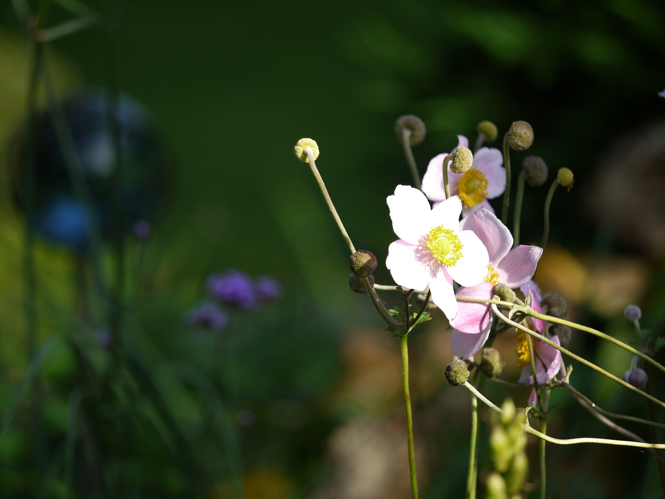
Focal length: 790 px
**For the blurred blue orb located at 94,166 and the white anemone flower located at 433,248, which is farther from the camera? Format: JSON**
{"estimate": "blurred blue orb"}

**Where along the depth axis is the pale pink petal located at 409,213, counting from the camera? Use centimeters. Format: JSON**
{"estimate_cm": 34.9}

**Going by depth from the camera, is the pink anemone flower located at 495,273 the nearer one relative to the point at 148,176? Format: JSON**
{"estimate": true}

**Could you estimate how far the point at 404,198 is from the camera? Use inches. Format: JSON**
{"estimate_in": 13.6}

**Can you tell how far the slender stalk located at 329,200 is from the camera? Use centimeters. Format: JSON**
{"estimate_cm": 33.2}

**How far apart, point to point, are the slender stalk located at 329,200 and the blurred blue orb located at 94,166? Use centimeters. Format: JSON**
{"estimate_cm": 71.0}

